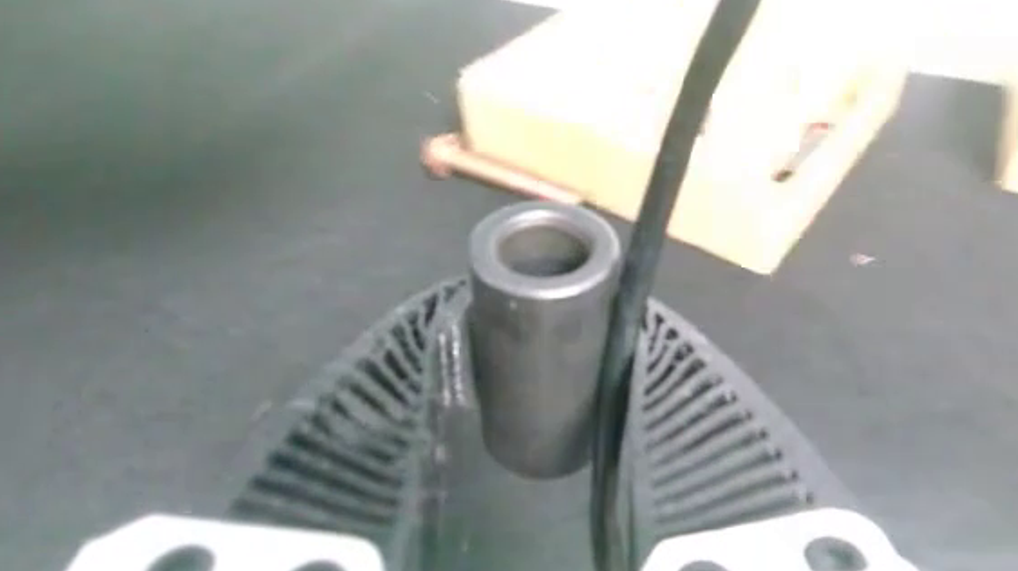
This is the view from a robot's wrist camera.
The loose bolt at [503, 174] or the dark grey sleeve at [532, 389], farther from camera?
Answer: The loose bolt
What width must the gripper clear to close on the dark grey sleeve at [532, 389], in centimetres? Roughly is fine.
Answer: 2cm
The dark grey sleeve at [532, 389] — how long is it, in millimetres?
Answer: 41mm
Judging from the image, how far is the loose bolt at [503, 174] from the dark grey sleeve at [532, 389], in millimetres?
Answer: 249mm
